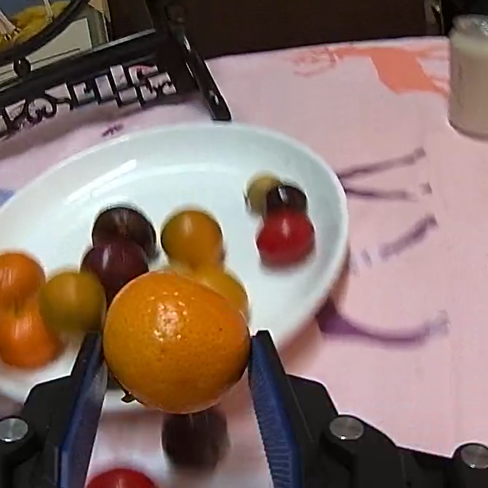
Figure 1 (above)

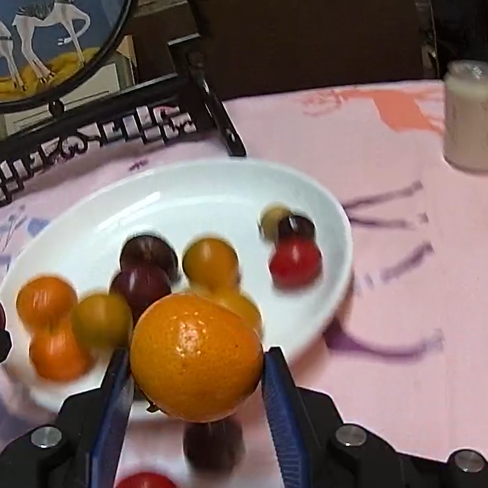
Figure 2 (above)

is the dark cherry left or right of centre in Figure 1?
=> left
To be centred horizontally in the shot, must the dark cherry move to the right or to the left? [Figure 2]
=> right
